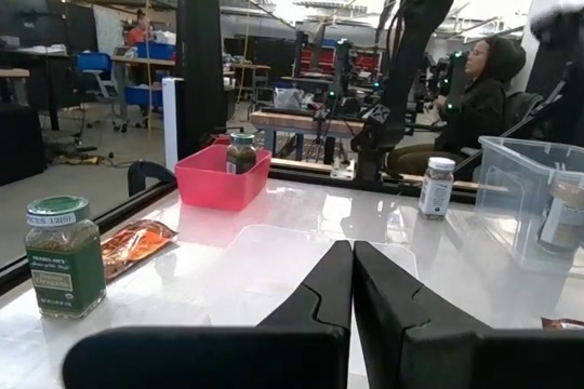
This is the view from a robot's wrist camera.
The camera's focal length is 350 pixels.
Operator: Which way should the green lid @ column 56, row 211 slide to get farther from the centre of the photo, right or left?
(1) left (2) right
Robot: (1)
Operator: Without any mirroring error, which side of the gripper does the green lid show up on in the camera image, right or left?
(1) right (2) left
Robot: (2)
